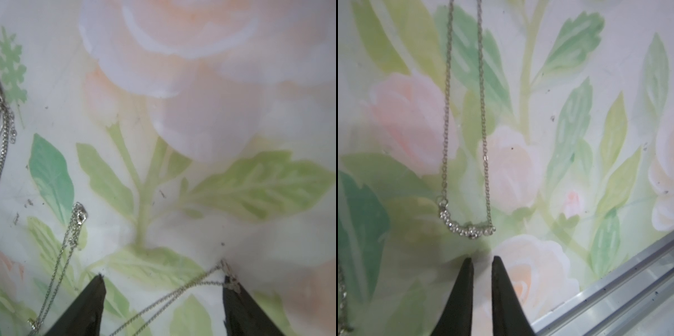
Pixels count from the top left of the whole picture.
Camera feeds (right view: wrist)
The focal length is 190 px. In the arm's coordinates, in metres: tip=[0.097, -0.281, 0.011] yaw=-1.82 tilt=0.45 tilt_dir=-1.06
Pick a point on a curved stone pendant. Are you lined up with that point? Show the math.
Curved stone pendant: at (468, 228)
Going straight down, the gripper lands at: (481, 263)
Error right in the image ≈ -0.007 m
Error up in the image ≈ 0.020 m
Image right, in the arm's axes = (cos(yaw), sin(yaw)) = (cos(-1.82), sin(-1.82)) = (-0.247, -0.969)
Image up, in the arm's axes = (-sin(yaw), cos(yaw)) = (0.969, -0.247)
Move = error right * image right + error up * image up = -0.007 * (-0.247, -0.969) + 0.020 * (0.969, -0.247) = (0.021, 0.002) m
Goal = tip + move = (0.097, -0.281) + (0.021, 0.002) = (0.118, -0.279) m
Length of the move = sqrt(0.021^2 + 0.002^2) = 0.021 m
Lined up (within 0.02 m)? 0.021 >= 0.02, so no
